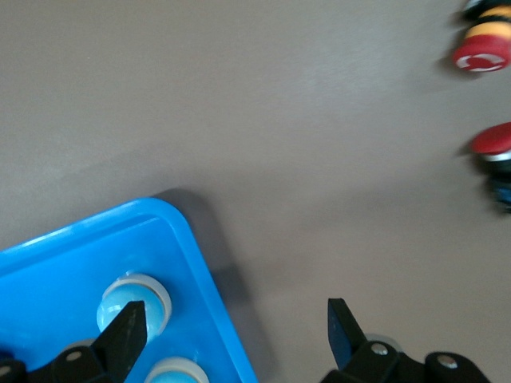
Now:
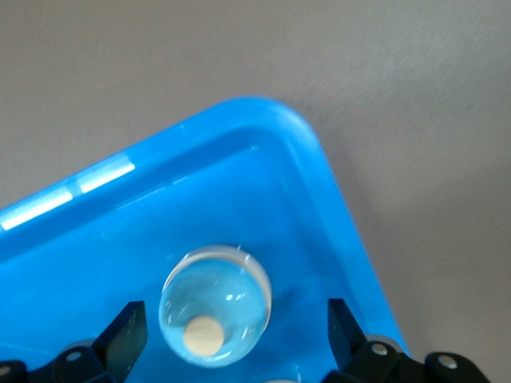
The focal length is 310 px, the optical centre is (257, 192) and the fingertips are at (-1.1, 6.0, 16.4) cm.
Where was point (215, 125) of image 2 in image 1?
[128, 214]
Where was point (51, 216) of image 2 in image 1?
[28, 256]
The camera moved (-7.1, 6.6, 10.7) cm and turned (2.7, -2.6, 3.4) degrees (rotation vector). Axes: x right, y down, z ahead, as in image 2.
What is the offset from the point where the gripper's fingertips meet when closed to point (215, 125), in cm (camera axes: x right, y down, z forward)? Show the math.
Match in image 1: (128, 214)
Lens distortion: small
Corrected for the turn = (128, 214) rotated by (-2.7, 2.6, -3.4) degrees = (146, 235)
Parallax in y = 235 − 125 = 110 px
Pixels from centre = 235 − 192 = 43 px
Depth = (focal length × move down − pixels from centre × move ahead) / parallax = (310 × 6.6 − 43 × 10.7) / 110 = (2046 − 460.1) / 110 = 1585.9 / 110 = 14.4 cm
Right of the camera = (x − centre x) × depth / focal length = (215 − 257) × 14.4 / 310 = -2.0 cm
Down from the camera = (y − centre y) × depth / focal length = (125 − 192) × 14.4 / 310 = -3.1 cm
From the fingertips = (right, down, depth) − fingertips = (-2.0, -3.1, 14.4) − (-1.1, 6.0, 16.4) = (-0.9, -9.1, -2.0) cm
Between the fingers? no
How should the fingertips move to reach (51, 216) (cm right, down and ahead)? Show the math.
Match in image 1: (28, 256)
Lens distortion: small
Corrected for the turn = (28, 256) rotated by (-2.7, 2.6, -3.4) degrees = (51, 282)
Parallax in y = 282 − 216 = 66 px
Pixels from centre = 282 − 192 = 90 px
Depth = (focal length × move down − pixels from centre × move ahead) / parallax = (310 × 6.6 − 90 × 10.7) / 66 = (2046 − 963) / 66 = 1083 / 66 = 16.4 cm
Right of the camera = (x − centre x) × depth / focal length = (51 − 257) × 16.4 / 310 = -10.9 cm
Down from the camera = (y − centre y) × depth / focal length = (216 − 192) × 16.4 / 310 = 1.3 cm
From the fingertips = (right, down, depth) − fingertips = (-10.9, 1.3, 16.4) − (-1.1, 6.0, 16.4) = (-9.8, -4.7, 0.0) cm
Between the fingers? no
